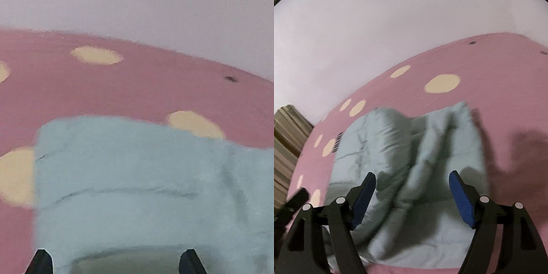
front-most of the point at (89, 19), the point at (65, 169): the point at (65, 169)
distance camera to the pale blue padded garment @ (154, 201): 280 mm
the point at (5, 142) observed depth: 327 mm
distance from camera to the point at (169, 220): 267 mm
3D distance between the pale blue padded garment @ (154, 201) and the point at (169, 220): 24 mm
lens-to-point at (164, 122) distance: 452 mm
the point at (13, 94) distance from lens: 411 mm
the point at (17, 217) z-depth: 257 mm
